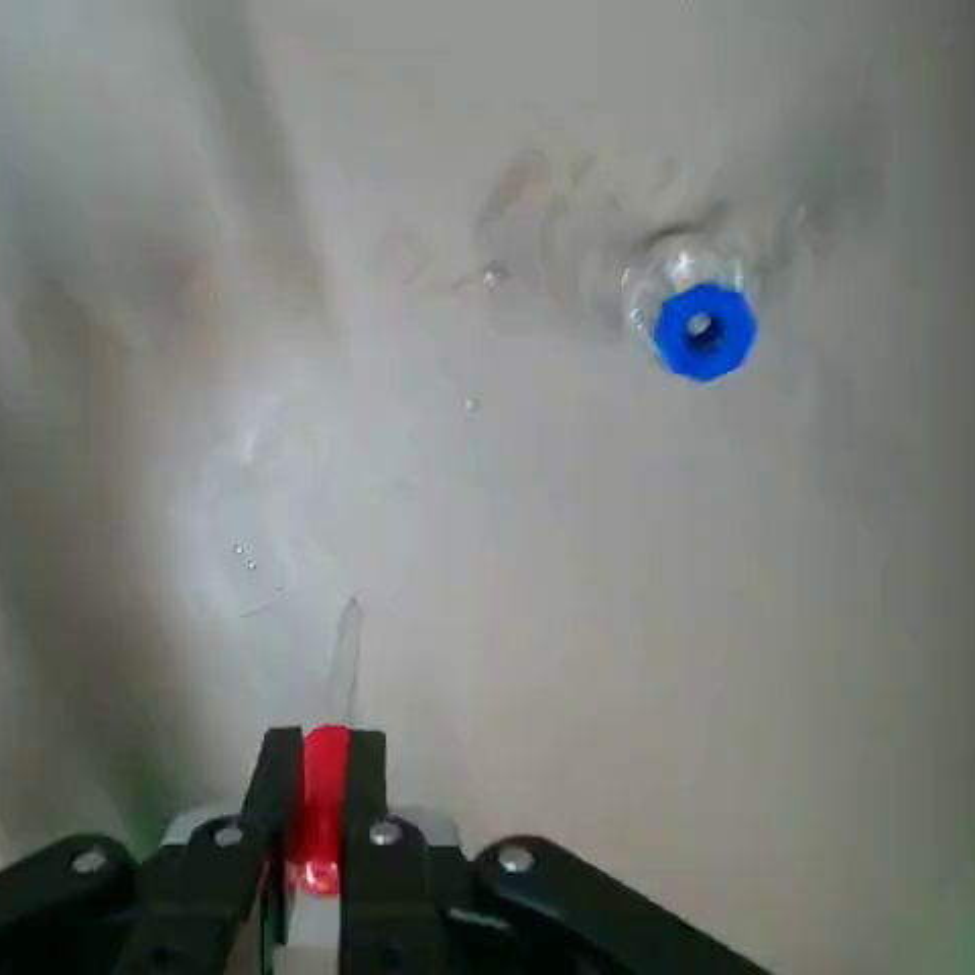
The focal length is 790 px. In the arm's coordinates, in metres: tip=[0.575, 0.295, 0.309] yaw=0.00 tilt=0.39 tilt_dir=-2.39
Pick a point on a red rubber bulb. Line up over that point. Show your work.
Red rubber bulb: pixel (323, 803)
Where the gripper would land: (520, 390)
Error right in the picture: about 0.005 m (measured parallel to the ground, though from here the point appears left of the landing spot)
Error up in the picture: about 0.006 m (measured parallel to the ground, though from here the point appears below the landing spot)
Picture right, in the arm's axes = (cos(yaw), sin(yaw)) = (cos(0.00), sin(0.00)) = (1.000, 0.000)
Picture up, in the arm's axes = (-sin(yaw), cos(yaw)) = (0.000, 1.000)
Move = error right * picture right + error up * picture up = 0.005 * (1.000, 0.000) + 0.006 * (0.000, 1.000) = (0.005, 0.006) m
New position = tip + move = (0.575, 0.295) + (0.005, 0.006) = (0.580, 0.301) m
Distance to move = sqrt(0.005^2 + 0.006^2) = 0.008 m
Lined up already (within 0.02 m)? 0.008 < 0.02, so yes
